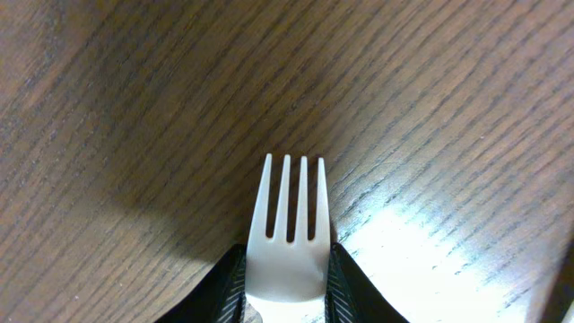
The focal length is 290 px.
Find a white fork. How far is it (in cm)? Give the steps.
Location: (285, 272)
Endpoints: (249, 236), (329, 243)
Apparent span = √((329 - 249)² + (243 - 236)²) = 80 px
Real span ≈ 2.5 cm
Depth = focal length · real span / apparent span = 290 · 2.5 / 80 = 9.1 cm
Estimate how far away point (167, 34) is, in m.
0.078
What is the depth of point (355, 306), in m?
0.064
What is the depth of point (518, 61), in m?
0.078
